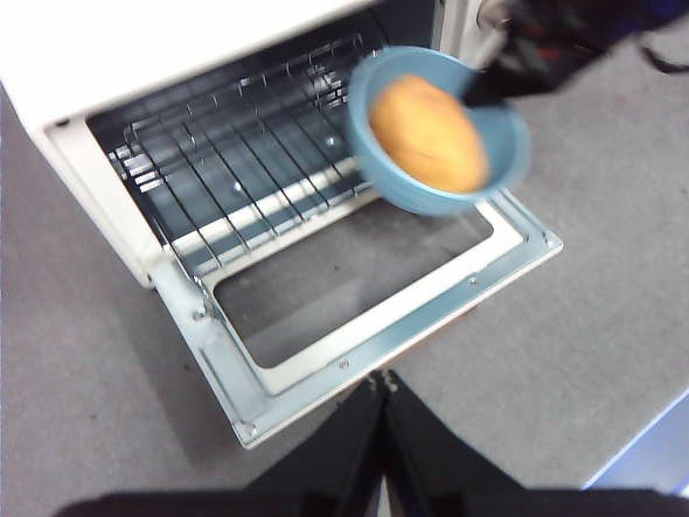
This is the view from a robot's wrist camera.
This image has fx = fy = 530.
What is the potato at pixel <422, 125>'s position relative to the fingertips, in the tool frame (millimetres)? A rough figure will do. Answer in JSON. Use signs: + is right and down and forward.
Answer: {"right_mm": 26, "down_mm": -43, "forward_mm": 275}
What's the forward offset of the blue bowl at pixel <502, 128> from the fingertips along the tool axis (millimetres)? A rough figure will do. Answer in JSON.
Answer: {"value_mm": 299}
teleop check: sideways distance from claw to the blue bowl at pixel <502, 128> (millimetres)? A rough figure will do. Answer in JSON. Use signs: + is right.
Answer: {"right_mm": 87}
